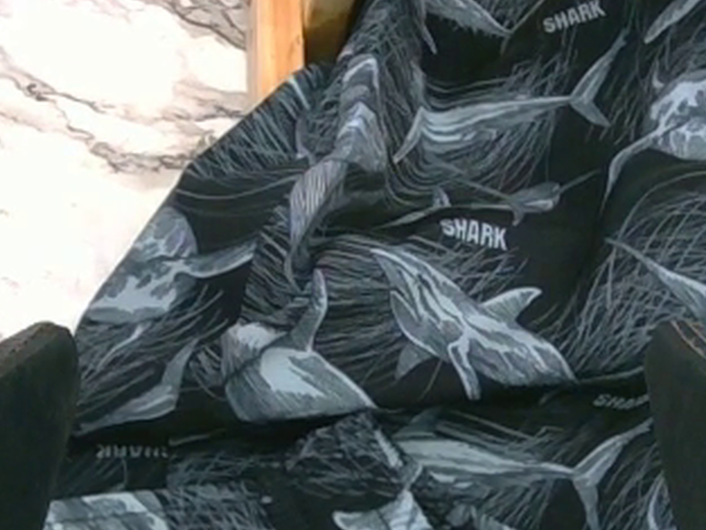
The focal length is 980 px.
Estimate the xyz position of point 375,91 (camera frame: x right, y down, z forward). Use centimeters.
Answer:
(0.8, -5.8, 32.5)

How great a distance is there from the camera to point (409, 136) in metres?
0.37

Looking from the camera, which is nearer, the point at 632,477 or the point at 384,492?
the point at 384,492

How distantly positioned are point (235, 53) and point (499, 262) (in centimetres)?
15.5

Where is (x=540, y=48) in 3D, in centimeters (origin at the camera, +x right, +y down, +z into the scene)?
(7.9, -9.1, 40.1)

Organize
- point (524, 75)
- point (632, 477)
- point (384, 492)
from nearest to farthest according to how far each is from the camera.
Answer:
point (384, 492)
point (632, 477)
point (524, 75)

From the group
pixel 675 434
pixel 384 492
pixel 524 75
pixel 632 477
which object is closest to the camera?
pixel 675 434

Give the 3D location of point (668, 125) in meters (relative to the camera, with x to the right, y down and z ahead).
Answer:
(0.117, -0.052, 0.351)

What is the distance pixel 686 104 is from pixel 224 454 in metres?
0.21

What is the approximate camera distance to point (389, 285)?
317 millimetres

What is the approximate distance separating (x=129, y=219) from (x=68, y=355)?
0.23 meters

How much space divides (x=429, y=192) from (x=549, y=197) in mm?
46

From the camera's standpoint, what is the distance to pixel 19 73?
0.39 m

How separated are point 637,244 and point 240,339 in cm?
13.6

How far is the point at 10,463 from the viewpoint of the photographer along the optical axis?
0.13 meters

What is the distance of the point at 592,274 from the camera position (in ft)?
1.06

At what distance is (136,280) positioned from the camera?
330 millimetres

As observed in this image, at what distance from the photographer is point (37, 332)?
0.459ft

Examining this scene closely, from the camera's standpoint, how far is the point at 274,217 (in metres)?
0.30

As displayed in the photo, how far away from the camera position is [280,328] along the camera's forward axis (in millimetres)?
304

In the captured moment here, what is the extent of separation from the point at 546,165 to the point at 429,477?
128 millimetres

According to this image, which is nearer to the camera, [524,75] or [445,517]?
[445,517]

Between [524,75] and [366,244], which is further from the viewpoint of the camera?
[524,75]
